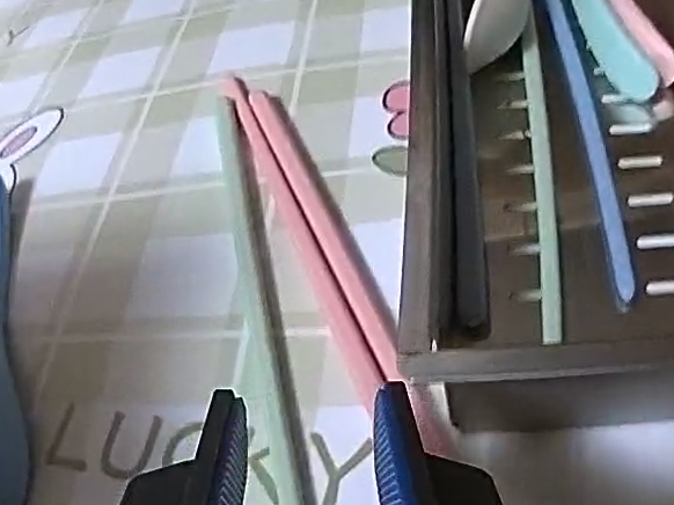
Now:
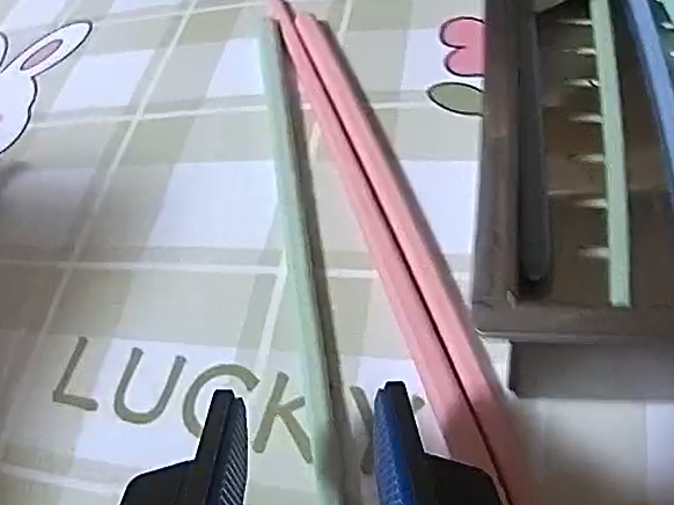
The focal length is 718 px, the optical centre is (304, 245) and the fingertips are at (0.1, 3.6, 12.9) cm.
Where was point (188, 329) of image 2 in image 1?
[163, 392]
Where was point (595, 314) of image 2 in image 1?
[530, 352]
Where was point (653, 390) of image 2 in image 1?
[588, 418]
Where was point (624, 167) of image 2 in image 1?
[555, 209]
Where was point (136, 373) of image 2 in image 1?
[119, 434]
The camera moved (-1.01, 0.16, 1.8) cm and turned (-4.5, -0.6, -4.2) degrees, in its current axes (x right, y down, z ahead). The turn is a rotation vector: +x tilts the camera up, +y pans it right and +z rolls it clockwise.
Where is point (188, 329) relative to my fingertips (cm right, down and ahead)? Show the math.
In image 1: (163, 392)
Lens distortion: too large to triangulate
Estimated depth ≈ 18.0 cm
Right of the camera = (x − centre x) × depth ÷ focal length = (188 − 304) × 18.0 ÷ 718 = -2.9 cm
Down from the camera = (y − centre y) × depth ÷ focal length = (329 − 245) × 18.0 ÷ 718 = 2.1 cm
From the fingertips = (right, down, depth) − fingertips = (-2.9, 2.1, 18.0) − (0.1, 3.6, 12.9) = (-3.0, -1.5, 5.1) cm
Between the fingers? no
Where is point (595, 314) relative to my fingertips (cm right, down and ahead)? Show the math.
In image 1: (530, 352)
Lens distortion: too large to triangulate
Estimated depth ≈ 11.5 cm
Right of the camera ≈ 5.0 cm
Down from the camera ≈ 1.2 cm
From the fingertips = (right, down, depth) − fingertips = (5.0, 1.2, 11.5) − (0.1, 3.6, 12.9) = (4.9, -2.4, -1.4) cm
Between the fingers? no
